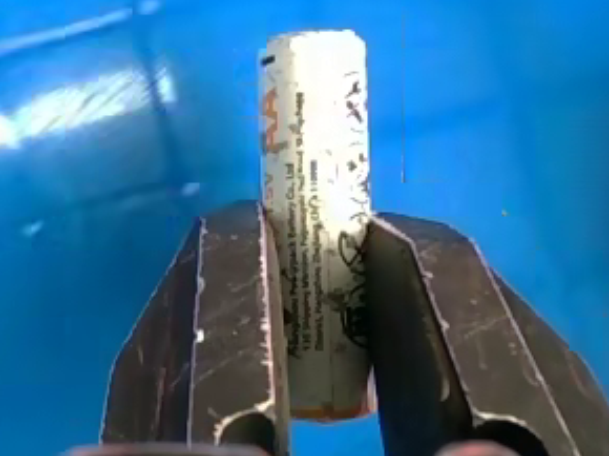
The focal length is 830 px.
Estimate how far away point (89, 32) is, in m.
0.148
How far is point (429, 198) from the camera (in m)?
0.149
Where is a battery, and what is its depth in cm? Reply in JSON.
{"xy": [311, 70], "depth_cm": 10.7}
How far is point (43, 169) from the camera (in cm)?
14.6
